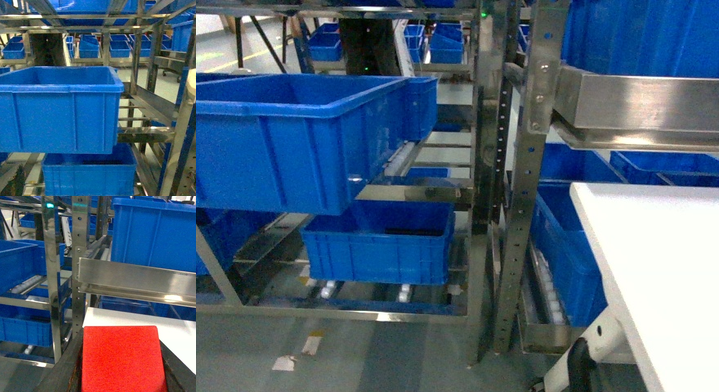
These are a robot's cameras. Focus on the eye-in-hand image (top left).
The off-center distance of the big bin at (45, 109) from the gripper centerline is 11.2 cm to the left.
